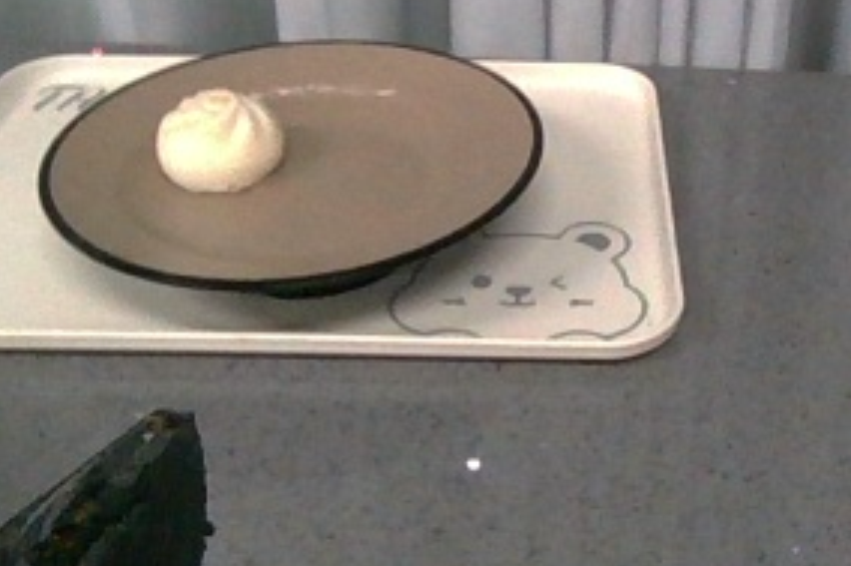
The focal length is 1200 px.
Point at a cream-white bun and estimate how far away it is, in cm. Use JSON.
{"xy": [217, 145], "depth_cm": 54.4}
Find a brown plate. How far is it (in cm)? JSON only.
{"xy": [409, 139], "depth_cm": 60.4}
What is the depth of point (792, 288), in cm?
54.1
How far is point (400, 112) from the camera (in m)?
0.621
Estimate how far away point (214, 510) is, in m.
0.414
